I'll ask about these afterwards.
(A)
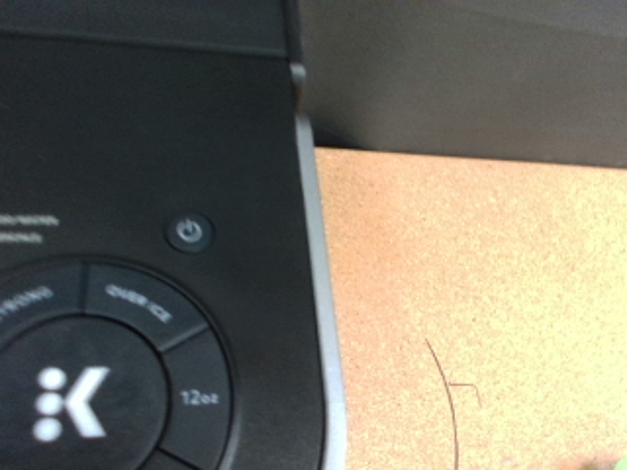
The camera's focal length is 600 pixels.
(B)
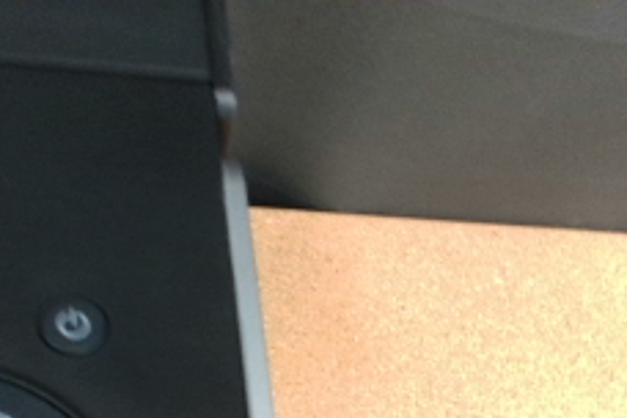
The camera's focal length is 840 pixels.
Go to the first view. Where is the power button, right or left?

Left

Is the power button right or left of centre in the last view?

Left

